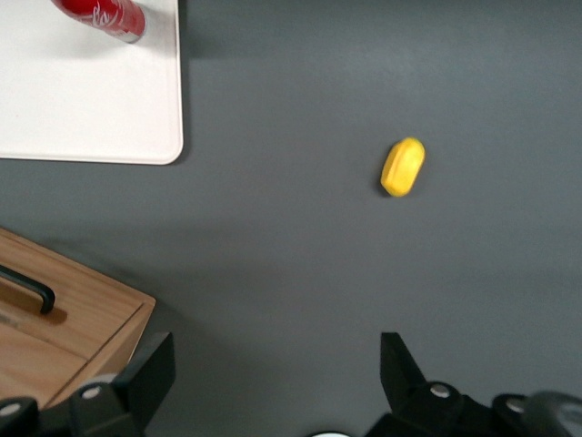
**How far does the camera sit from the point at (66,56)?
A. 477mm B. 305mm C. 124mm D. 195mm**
A.

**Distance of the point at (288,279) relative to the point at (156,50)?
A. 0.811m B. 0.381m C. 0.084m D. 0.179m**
B.

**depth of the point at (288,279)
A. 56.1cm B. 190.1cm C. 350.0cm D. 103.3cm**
A.

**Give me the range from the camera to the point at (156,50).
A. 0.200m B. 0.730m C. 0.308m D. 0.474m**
D.

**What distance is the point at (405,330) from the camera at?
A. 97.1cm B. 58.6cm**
B.

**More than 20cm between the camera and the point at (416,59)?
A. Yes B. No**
A.

